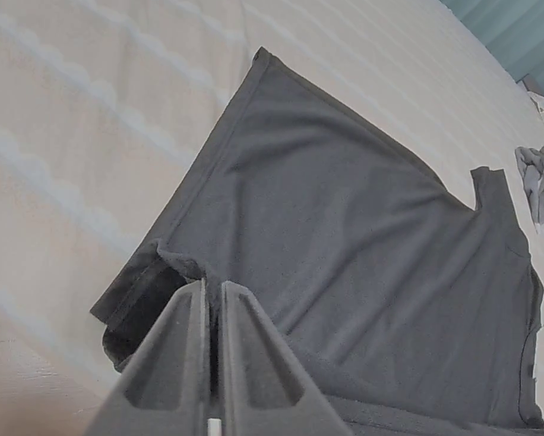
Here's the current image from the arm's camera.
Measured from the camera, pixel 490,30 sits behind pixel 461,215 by 90.1 cm.
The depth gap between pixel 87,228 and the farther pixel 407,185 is 17.6 cm.
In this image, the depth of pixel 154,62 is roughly 22.6 cm.
